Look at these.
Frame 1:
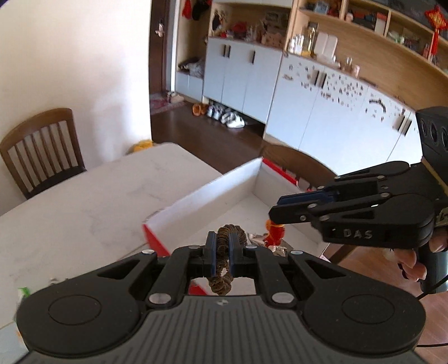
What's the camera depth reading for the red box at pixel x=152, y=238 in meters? 0.3 m
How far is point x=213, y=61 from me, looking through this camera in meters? 2.1 m
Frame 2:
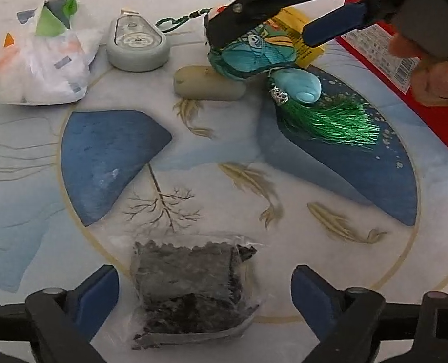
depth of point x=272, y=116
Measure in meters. 0.3 m
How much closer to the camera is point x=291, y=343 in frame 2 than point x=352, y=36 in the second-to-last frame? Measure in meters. 1.1 m
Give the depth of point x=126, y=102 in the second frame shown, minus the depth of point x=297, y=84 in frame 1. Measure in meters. -1.3 m
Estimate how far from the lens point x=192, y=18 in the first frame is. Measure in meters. 2.1 m
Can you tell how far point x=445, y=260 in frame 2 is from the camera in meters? 0.2 m
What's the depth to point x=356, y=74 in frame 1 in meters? 1.4 m
